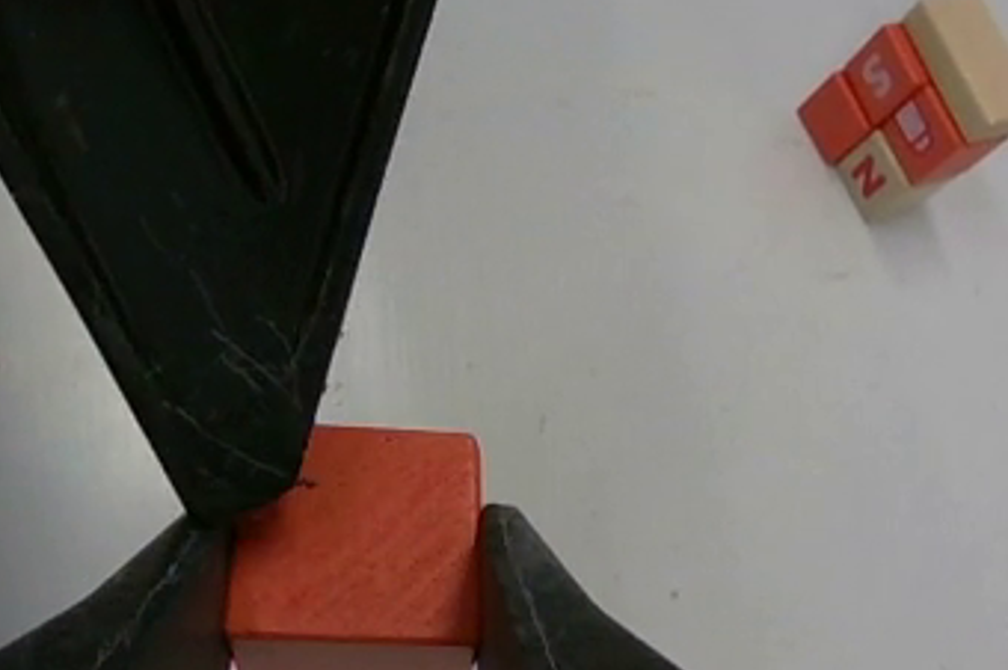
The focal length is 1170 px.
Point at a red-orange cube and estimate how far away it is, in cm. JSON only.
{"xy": [884, 72], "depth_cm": 46.6}
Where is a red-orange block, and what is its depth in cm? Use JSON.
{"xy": [357, 570], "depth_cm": 13.6}
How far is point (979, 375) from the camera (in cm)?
48.6
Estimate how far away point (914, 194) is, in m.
0.48
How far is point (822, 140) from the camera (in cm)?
50.4
